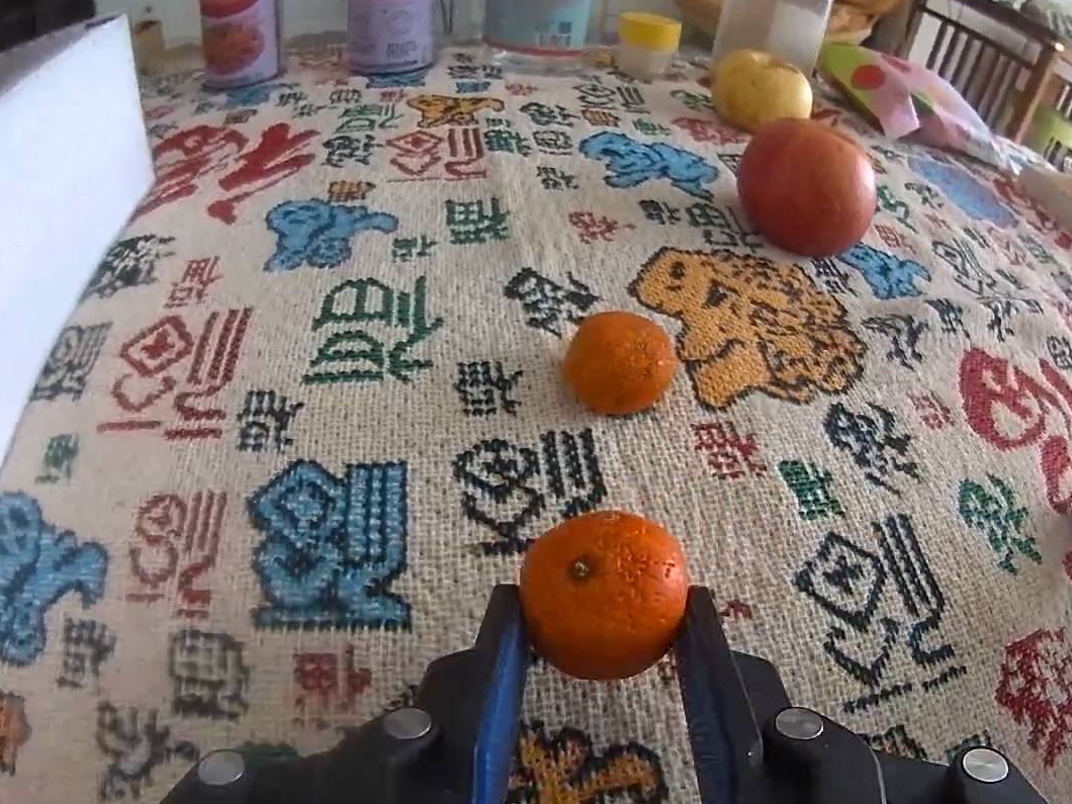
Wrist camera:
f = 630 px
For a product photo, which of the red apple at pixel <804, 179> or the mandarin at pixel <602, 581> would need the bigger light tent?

the red apple

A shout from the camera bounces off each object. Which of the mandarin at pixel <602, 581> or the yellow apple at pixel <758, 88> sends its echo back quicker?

the mandarin

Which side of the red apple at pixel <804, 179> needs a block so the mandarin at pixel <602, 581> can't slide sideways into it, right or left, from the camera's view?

left

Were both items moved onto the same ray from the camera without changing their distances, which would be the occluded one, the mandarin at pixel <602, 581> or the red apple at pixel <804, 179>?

the red apple

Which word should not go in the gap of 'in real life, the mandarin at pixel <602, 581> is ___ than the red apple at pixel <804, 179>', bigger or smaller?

bigger

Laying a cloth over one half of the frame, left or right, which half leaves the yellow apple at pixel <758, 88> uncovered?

left

